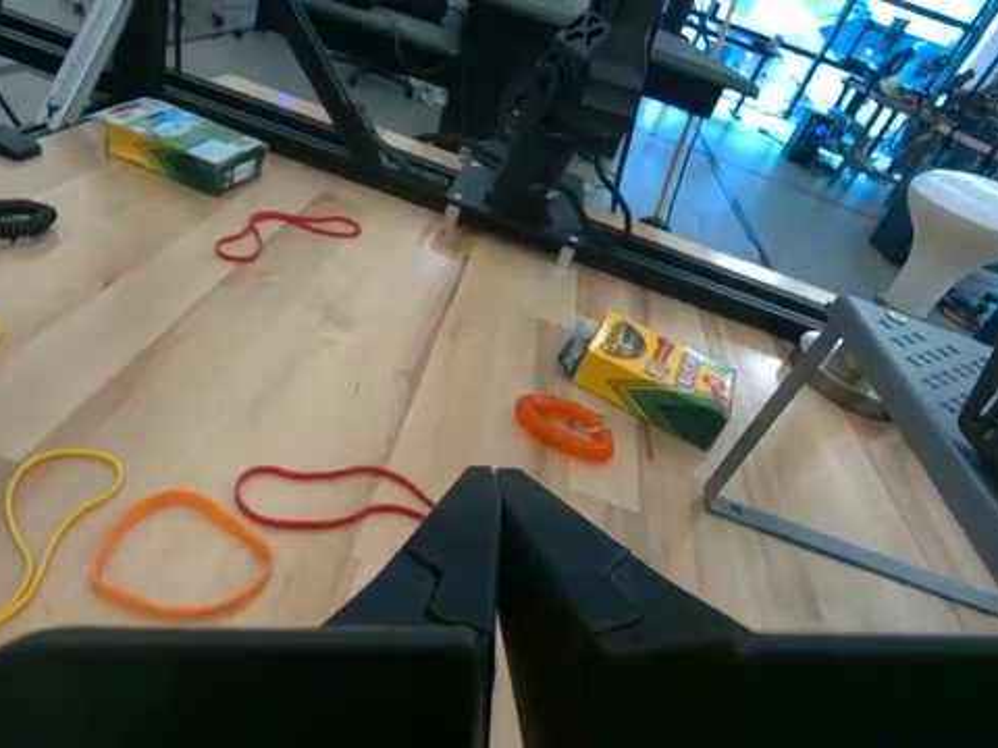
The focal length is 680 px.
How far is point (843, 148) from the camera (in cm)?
428.5
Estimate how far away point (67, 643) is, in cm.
3.6
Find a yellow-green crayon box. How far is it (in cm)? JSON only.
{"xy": [622, 362], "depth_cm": 42.8}
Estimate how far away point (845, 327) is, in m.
0.30
